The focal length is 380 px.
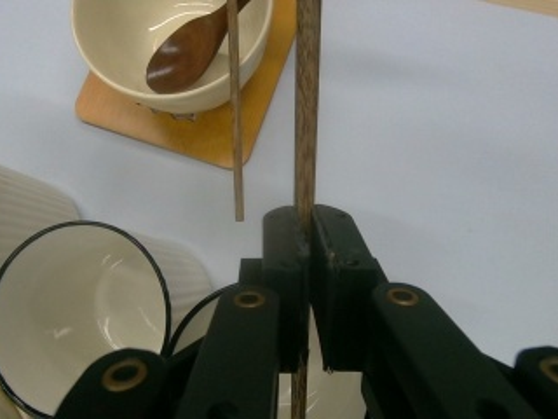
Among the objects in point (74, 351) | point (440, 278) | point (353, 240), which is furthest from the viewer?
point (440, 278)

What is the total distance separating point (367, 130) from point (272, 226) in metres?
0.196

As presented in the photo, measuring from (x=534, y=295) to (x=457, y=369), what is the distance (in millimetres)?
243

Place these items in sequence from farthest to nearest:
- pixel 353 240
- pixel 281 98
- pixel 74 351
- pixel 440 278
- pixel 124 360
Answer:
pixel 281 98
pixel 440 278
pixel 74 351
pixel 353 240
pixel 124 360

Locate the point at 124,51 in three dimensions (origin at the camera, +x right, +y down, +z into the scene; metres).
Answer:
(-0.105, -0.107, 0.254)

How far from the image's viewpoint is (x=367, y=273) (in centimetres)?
7.6

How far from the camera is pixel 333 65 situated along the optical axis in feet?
0.920

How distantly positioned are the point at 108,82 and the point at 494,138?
0.253 metres

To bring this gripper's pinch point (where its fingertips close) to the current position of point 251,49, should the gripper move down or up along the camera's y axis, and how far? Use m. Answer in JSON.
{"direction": "up", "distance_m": 0.096}

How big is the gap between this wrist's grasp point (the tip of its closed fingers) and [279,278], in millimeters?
36

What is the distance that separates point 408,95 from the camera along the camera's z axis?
0.274m

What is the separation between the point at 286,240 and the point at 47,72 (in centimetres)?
29.4

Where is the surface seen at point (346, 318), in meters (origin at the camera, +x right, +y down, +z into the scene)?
(0.014, 0.022, 0.078)

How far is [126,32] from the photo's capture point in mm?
256

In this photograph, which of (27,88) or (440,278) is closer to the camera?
(440,278)

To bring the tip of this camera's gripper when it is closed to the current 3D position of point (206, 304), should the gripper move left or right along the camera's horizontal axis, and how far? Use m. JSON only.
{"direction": "left", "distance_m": 0.037}

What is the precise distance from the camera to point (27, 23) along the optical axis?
0.298 m

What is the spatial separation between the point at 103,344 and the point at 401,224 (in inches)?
8.38

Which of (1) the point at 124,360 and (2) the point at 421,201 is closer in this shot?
(1) the point at 124,360

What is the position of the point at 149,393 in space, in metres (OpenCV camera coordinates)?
(-0.018, 0.026, 0.052)

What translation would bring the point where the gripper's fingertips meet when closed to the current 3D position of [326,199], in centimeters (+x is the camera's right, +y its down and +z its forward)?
(2.7, -1.3, 15.3)

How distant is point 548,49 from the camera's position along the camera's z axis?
0.275 m

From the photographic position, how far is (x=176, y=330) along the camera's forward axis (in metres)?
0.161

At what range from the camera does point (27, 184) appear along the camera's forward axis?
223 millimetres

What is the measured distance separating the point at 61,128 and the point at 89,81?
42mm

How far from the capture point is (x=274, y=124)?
0.903ft
